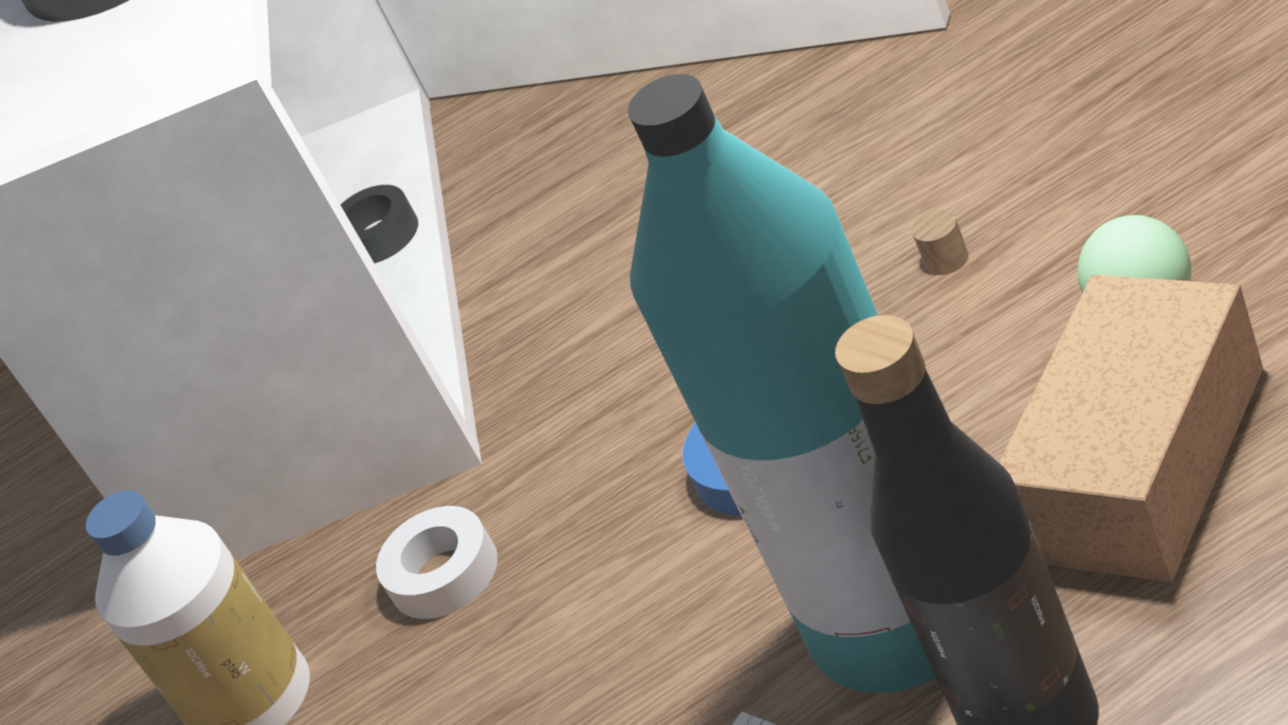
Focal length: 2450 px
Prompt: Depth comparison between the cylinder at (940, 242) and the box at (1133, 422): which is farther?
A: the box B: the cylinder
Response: B

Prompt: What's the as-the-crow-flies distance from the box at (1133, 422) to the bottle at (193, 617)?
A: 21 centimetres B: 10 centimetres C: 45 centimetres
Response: C

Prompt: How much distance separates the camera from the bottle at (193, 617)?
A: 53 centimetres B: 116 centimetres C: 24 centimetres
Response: B

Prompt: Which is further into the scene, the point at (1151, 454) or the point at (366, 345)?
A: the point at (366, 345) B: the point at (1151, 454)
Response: A

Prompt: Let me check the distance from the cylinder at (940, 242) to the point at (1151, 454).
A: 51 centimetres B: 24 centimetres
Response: B

